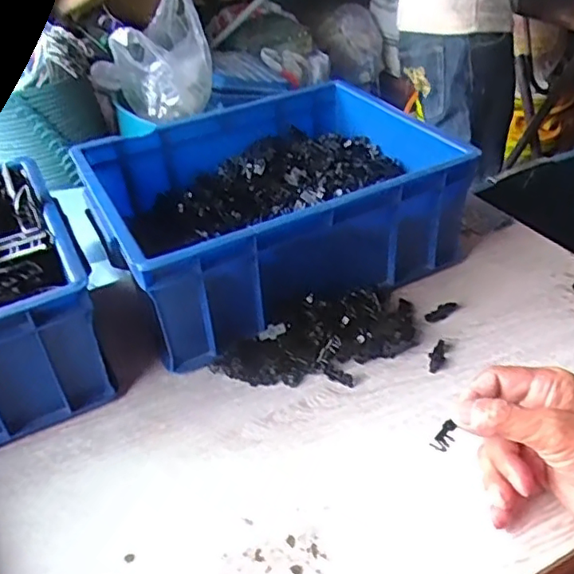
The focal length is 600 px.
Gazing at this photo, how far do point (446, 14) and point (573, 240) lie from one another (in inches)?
24.76

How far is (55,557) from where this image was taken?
0.41m

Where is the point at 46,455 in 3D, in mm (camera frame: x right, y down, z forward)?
(-189, 133, 472)

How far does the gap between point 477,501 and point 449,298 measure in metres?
0.22

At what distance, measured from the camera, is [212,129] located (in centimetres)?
70.5

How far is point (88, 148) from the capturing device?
0.64 m

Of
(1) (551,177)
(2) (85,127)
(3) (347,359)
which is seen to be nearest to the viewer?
(3) (347,359)

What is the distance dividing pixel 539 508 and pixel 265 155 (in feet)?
1.50

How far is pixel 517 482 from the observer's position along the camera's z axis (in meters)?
0.39

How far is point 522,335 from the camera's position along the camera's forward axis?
0.54m

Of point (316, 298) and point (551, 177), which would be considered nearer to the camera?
point (316, 298)

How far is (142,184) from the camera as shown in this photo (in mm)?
692

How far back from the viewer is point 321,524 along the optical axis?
41.2 centimetres

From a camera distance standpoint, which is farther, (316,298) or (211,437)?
(316,298)

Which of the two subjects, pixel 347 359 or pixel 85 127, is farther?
pixel 85 127

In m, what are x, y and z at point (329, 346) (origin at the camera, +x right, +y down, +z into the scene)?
(0.037, 0.051, 0.514)

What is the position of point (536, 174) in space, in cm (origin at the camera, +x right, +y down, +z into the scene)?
(39.3, -17.6, 94.1)

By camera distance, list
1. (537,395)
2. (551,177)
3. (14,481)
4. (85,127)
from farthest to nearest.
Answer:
(85,127), (551,177), (14,481), (537,395)

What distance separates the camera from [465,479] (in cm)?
42.8

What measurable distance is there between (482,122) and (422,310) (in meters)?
0.96

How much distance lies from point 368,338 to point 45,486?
0.939 ft

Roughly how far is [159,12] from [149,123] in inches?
11.63

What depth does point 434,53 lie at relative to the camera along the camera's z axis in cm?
135.0
